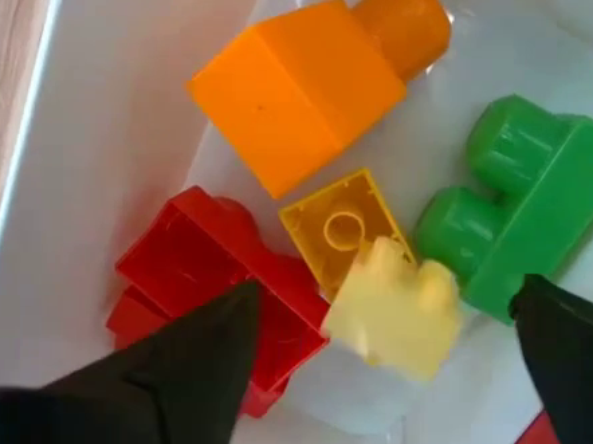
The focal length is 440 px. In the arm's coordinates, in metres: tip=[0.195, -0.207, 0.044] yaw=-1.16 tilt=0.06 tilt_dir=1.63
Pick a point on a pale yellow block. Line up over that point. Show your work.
Pale yellow block: at (392, 307)
Spot straight below the gripper: (386, 294)
Error right in the picture ≈ 0.001 m
Error up in the picture ≈ -0.002 m
Picture right, in the arm's axes = (cos(yaw), sin(yaw)) = (cos(-1.16), sin(-1.16)) = (0.399, -0.917)
Picture up, in the arm's axes = (-sin(yaw), cos(yaw)) = (0.917, 0.399)
Move = error right · picture right + error up · picture up = 0.001 · (0.399, -0.917) + (-0.002) · (0.917, 0.399) = (-0.001, -0.002) m
Target = tip + move = (0.195, -0.207) + (-0.001, -0.002) = (0.194, -0.209) m
Distance to move = √((-0.001)² + (-0.002)²) = 0.002 m
Already lined up (within 0.02 m)? 0.002 < 0.02, so yes
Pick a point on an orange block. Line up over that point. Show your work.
Orange block: at (309, 82)
Spot straight below the gripper: (386, 294)
Error right in the picture ≈ -0.016 m
Error up in the picture ≈ 0.051 m
Picture right, in the arm's axes = (cos(yaw), sin(yaw)) = (cos(-1.16), sin(-1.16)) = (0.399, -0.917)
Picture up, in the arm's axes = (-sin(yaw), cos(yaw)) = (0.917, 0.399)
Move = error right · picture right + error up · picture up = -0.016 · (0.399, -0.917) + 0.051 · (0.917, 0.399) = (0.040, 0.035) m
Target = tip + move = (0.195, -0.207) + (0.040, 0.035) = (0.235, -0.172) m
Distance to move = √(0.040² + 0.035²) = 0.053 m
Already lined up (within 0.02 m)? 0.053 ≥ 0.02, so no
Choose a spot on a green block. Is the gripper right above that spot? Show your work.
Green block: at (530, 203)
Spot straight below the gripper: (386, 294)
Error right in the picture ≈ 0.042 m
Error up in the picture ≈ 0.018 m
Picture right, in the arm's axes = (cos(yaw), sin(yaw)) = (cos(-1.16), sin(-1.16)) = (0.399, -0.917)
Picture up, in the arm's axes = (-sin(yaw), cos(yaw)) = (0.917, 0.399)
Move = error right · picture right + error up · picture up = 0.042 · (0.399, -0.917) + 0.018 · (0.917, 0.399) = (0.033, -0.031) m
Target = tip + move = (0.195, -0.207) + (0.033, -0.031) = (0.228, -0.238) m
Distance to move = √(0.033² + (-0.031)²) = 0.045 m
Lined up (within 0.02 m)? 0.045 ≥ 0.02, so no
